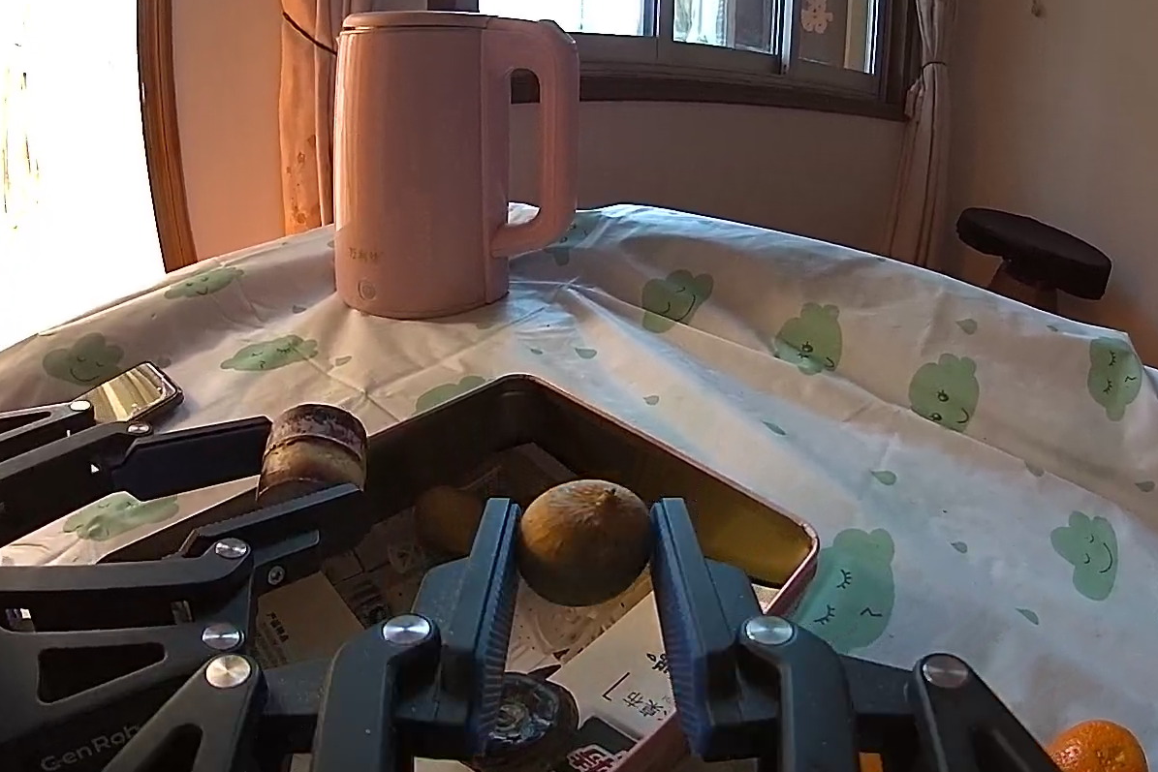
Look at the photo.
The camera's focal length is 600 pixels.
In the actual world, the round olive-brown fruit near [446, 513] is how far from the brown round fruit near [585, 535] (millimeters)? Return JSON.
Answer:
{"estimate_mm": 122}
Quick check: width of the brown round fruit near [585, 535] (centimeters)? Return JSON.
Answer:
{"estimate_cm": 2.5}
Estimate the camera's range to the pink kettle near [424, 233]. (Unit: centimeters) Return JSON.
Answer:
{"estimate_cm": 38.9}
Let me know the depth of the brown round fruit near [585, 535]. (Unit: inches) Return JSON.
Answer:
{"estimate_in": 4.1}
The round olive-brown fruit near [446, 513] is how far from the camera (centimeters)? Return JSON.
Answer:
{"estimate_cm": 21.3}
